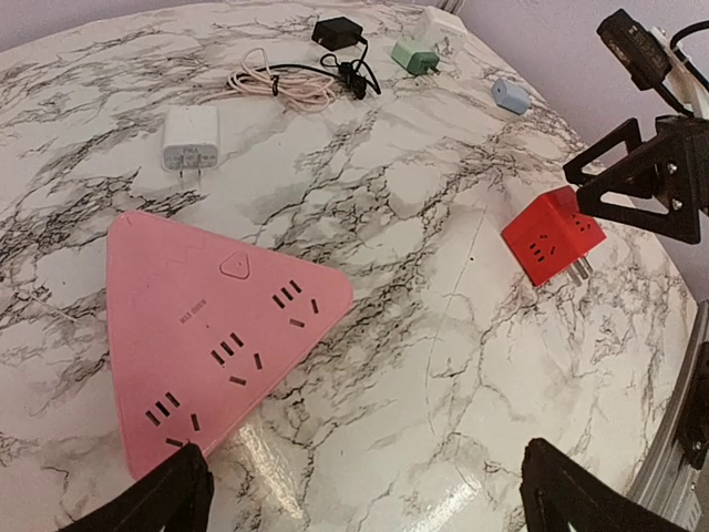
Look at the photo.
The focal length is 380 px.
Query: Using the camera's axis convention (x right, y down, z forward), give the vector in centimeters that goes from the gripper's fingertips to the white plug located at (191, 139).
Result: (-11.6, -14.3, 13.1)
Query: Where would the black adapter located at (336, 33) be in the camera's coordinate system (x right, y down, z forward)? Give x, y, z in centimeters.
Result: (-2.8, -26.8, 36.0)
